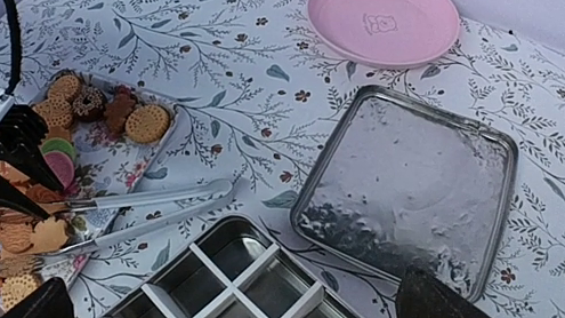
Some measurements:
[request] am i left of the cookie seen at (147, 121)
[reply] nope
[request] How far is the tray seen at (409, 184) from the end of the gripper fingers? Round it.
[reply] 28 cm away.
[request] Along the tool's pointing axis, how far past the tip is the cookie seen at (147, 121)? Round it.
[reply] About 30 cm along the axis.
